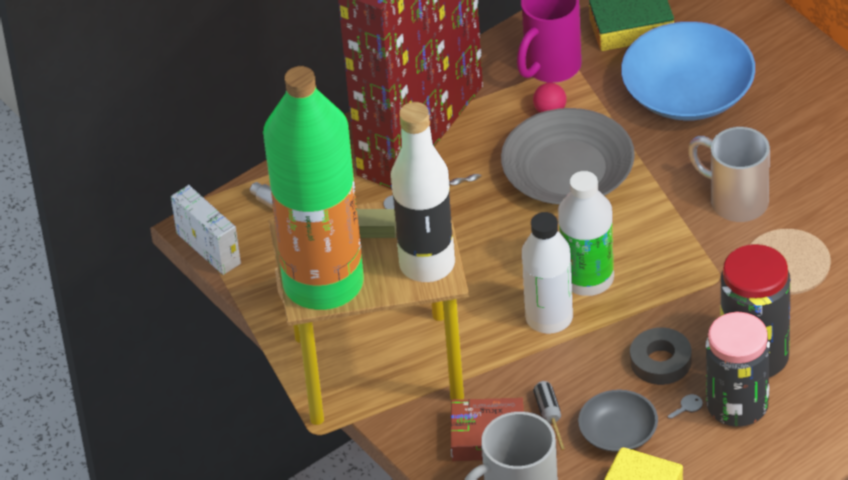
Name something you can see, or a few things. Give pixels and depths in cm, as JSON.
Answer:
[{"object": "ball", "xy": [549, 97], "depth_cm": 458.3}, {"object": "mug", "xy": [736, 172], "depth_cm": 441.9}]

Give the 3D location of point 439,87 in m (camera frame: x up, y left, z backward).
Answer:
(0.178, -0.018, -4.539)

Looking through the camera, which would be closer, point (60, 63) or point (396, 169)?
point (396, 169)

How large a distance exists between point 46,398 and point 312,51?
0.894 metres

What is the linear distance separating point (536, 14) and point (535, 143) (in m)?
0.175

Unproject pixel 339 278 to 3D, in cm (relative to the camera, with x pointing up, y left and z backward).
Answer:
(-4.1, 9.0, -414.4)

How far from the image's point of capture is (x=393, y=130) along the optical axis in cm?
446.7

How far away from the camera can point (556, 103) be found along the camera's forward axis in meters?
4.585

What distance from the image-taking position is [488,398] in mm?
4322

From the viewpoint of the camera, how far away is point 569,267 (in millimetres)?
4329

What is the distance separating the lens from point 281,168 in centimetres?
402.4

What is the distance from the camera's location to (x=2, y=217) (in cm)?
583.1

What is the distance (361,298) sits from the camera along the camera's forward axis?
418.2cm

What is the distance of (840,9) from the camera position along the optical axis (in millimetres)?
4622

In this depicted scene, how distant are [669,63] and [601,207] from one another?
1.219 feet

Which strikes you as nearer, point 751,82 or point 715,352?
point 715,352

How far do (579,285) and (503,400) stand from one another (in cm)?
19.6

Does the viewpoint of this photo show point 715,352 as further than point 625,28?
No
